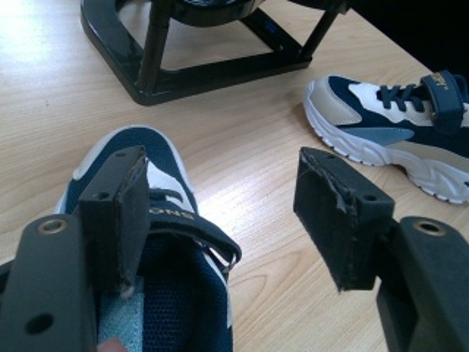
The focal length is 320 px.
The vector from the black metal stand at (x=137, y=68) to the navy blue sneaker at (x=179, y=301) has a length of 23.4 cm.
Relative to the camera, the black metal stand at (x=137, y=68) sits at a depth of 30.3 cm.
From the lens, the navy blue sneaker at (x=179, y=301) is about 13.8 cm away.
